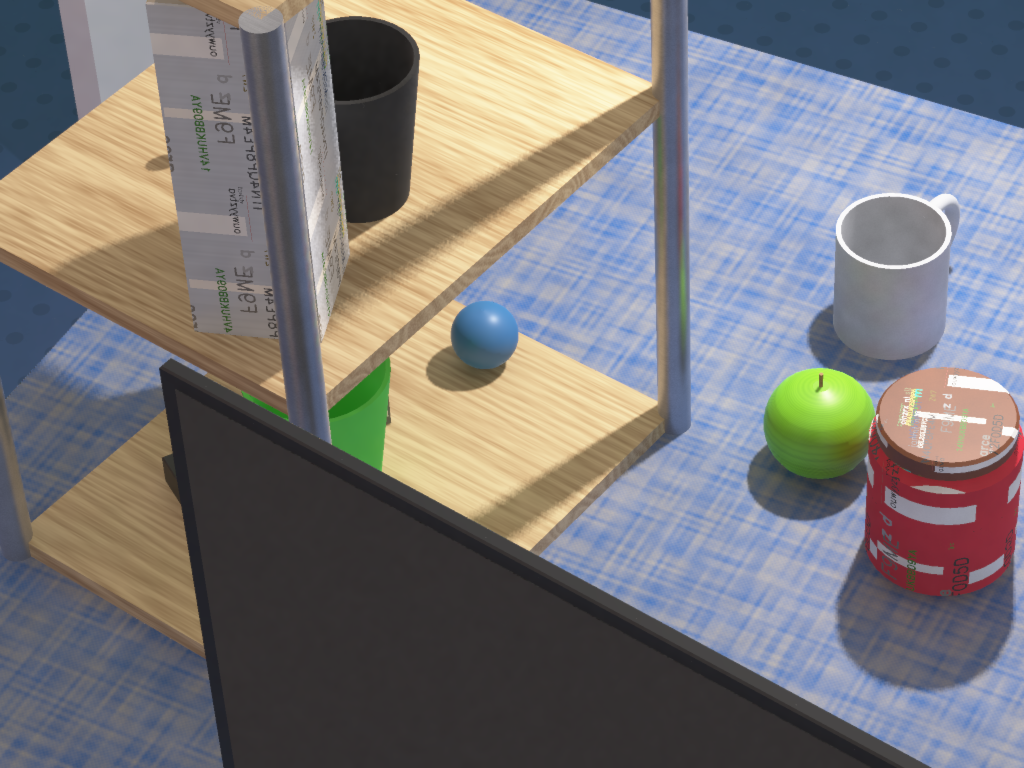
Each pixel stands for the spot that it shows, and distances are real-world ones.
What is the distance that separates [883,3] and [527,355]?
1.734 metres

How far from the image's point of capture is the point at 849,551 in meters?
1.982

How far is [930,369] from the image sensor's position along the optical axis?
193.1 cm

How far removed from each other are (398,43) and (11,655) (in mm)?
445

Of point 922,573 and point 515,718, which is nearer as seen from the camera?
point 515,718

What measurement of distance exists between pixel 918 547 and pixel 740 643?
11.7 centimetres

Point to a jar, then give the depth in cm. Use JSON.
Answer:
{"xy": [943, 481], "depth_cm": 188.7}

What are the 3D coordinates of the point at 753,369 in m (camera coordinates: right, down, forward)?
(0.153, -0.009, 2.099)

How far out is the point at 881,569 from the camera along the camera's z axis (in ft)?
6.423

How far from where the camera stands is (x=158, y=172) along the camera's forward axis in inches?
72.93

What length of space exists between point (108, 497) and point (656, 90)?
0.430 m

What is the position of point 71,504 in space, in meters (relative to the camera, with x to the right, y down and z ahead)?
(-0.268, 0.073, 2.023)

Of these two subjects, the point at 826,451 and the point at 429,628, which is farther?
the point at 826,451

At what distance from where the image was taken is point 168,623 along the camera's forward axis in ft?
6.393

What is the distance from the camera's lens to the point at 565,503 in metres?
2.005

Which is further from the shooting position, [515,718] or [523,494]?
[523,494]

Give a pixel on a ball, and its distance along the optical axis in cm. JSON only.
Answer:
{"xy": [484, 334], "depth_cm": 206.3}

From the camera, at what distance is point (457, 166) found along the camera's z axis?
6.053 ft

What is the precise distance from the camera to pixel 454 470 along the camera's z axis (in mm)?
2029
